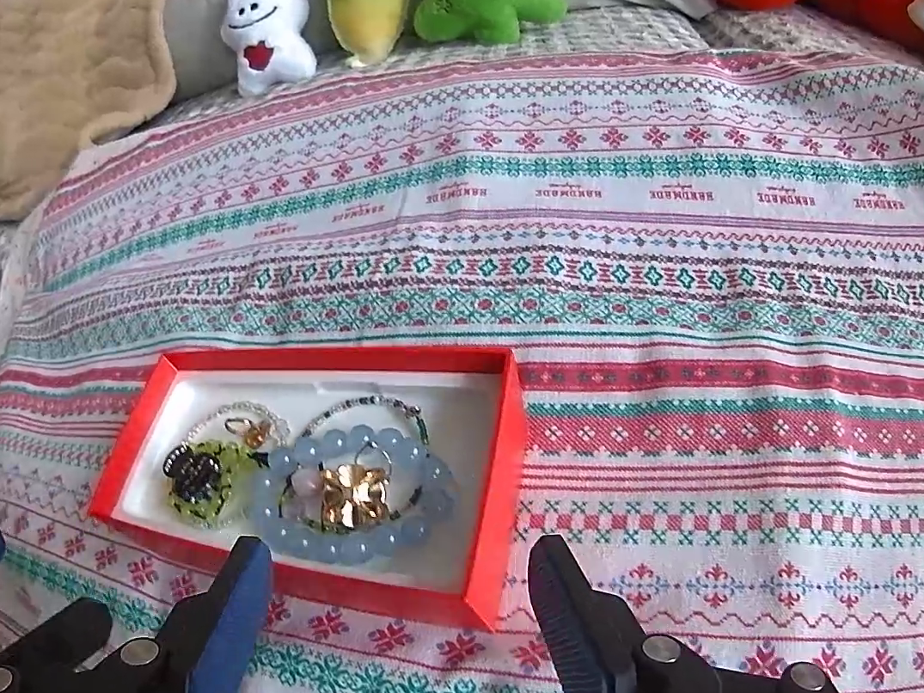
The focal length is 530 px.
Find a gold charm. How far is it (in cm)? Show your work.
Location: (355, 493)
Edges: (353, 463), (355, 529)
Apparent size = √((355 - 353)² + (529 - 463)²) = 66 px
Real size ≈ 2.5 cm
Depth = focal length · real size / apparent size = 530 · 2.5 / 66 = 20.1 cm
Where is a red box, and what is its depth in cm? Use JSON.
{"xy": [474, 605], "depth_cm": 15.8}
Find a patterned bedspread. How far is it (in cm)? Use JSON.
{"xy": [798, 306], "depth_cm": 21.3}
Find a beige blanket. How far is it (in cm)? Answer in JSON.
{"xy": [58, 58], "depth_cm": 62.7}
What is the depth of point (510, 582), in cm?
20.3
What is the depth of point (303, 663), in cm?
19.7
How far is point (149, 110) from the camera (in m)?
0.627
